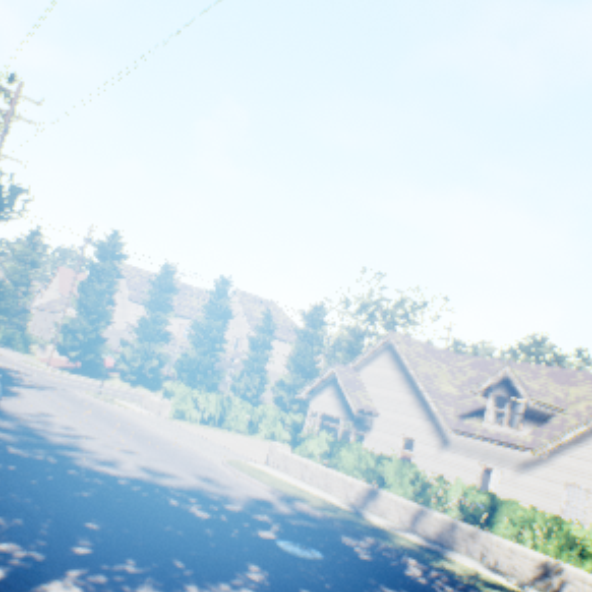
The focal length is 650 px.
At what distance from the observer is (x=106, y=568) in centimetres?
913

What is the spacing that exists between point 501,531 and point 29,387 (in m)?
22.4

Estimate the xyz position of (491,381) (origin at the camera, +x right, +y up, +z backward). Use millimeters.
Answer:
(8828, -3857, -31436)

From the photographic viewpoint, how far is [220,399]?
3853cm

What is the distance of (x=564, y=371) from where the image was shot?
114 feet

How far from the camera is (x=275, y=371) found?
234 ft

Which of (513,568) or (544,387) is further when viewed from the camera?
(544,387)

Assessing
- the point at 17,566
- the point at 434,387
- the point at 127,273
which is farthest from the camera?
the point at 127,273

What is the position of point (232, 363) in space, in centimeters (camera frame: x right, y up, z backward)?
(-694, -688, -6824)

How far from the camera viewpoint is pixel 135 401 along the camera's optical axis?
130 ft

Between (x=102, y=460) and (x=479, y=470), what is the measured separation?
63.8 ft

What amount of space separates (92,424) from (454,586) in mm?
14660

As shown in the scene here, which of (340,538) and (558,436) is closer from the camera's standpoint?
(340,538)

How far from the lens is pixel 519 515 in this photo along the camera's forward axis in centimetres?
1969

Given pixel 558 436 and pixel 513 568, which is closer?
pixel 513 568

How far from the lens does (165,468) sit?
62.4 ft

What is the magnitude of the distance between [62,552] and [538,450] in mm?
23688

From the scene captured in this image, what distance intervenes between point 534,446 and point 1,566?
999 inches

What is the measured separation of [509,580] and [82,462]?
427 inches

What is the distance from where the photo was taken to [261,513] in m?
16.5

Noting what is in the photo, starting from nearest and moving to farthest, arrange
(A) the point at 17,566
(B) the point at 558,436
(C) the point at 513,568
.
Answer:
(A) the point at 17,566 < (C) the point at 513,568 < (B) the point at 558,436

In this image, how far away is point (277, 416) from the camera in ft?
134

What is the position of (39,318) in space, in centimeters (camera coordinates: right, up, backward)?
(-2989, -248, -7282)
